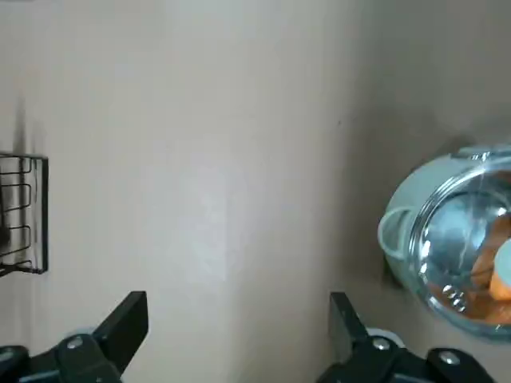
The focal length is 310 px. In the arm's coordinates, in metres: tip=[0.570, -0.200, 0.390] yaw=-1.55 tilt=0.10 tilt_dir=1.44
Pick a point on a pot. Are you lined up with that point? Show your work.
Pot: at (451, 248)
Spot straight below the gripper: (277, 200)
Error right in the image ≈ 0.273 m
Error up in the image ≈ -0.070 m
Image right, in the arm's axes = (cos(yaw), sin(yaw)) = (cos(-1.55), sin(-1.55)) = (0.021, -1.000)
Image up, in the arm's axes = (-sin(yaw), cos(yaw)) = (1.000, 0.021)
Move = error right · image right + error up · image up = 0.273 · (0.021, -1.000) + (-0.070) · (1.000, 0.021) = (-0.064, -0.274) m
New position = tip + move = (0.570, -0.200) + (-0.064, -0.274) = (0.506, -0.474) m
Distance to move = √((-0.064)² + (-0.274)²) = 0.281 m
Lined up (within 0.02 m)? 0.281 ≥ 0.02, so no
